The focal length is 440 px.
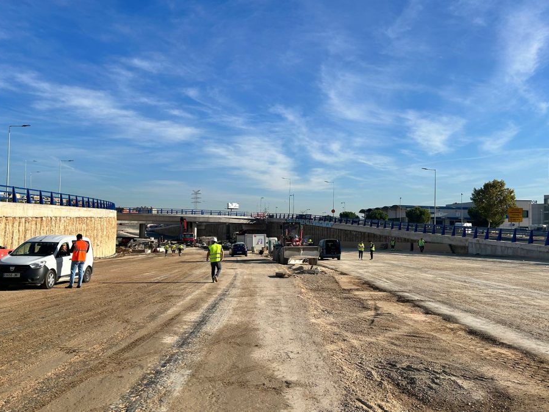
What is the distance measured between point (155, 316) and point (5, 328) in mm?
2771

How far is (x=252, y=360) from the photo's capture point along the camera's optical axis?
241 inches

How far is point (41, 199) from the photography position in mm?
31081

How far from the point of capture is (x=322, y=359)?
6.24 metres

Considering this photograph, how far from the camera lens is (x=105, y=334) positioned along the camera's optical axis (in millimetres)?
7434

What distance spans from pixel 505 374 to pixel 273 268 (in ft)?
62.7

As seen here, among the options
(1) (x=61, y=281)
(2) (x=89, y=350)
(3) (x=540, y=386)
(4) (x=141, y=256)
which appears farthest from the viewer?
(4) (x=141, y=256)

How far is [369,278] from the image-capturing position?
18.9 m

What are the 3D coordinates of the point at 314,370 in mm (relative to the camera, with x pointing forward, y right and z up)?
(5706, 516, -2141)

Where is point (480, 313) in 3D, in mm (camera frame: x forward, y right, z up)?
(10389, 4785, -2496)

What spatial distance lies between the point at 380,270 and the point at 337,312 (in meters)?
13.4

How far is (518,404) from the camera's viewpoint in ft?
15.5

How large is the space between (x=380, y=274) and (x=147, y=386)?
56.0ft

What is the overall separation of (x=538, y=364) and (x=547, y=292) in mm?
9553

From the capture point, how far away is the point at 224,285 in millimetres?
15517

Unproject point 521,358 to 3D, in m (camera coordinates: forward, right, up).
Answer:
(6.52, 3.58, -2.21)

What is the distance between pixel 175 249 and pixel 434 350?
148 feet

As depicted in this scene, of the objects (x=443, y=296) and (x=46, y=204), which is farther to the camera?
(x=46, y=204)

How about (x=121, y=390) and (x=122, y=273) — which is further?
(x=122, y=273)

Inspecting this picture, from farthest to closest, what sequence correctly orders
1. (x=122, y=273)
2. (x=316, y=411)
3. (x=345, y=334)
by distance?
(x=122, y=273)
(x=345, y=334)
(x=316, y=411)

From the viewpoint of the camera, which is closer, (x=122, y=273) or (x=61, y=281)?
(x=61, y=281)

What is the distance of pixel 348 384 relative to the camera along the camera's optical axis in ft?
17.0

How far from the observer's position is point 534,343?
7.45m
